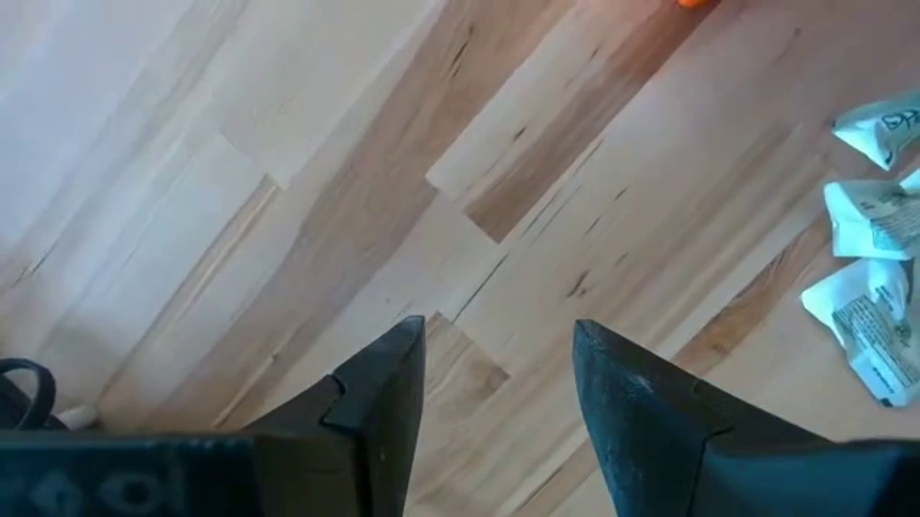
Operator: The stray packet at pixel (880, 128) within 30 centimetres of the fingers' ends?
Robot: yes
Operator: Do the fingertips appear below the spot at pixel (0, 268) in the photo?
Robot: yes
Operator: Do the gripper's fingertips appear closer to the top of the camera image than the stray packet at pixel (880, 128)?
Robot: no
